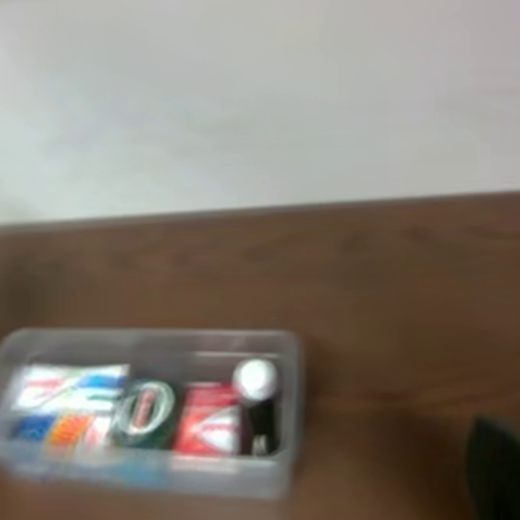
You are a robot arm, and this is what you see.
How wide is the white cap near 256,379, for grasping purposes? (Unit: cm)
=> It's about 4 cm across.
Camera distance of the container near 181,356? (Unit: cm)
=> Somewhere near 52 cm.
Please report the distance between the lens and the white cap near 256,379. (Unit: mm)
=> 422 mm, roughly.
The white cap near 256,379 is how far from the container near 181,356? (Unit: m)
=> That's roughly 0.12 m.
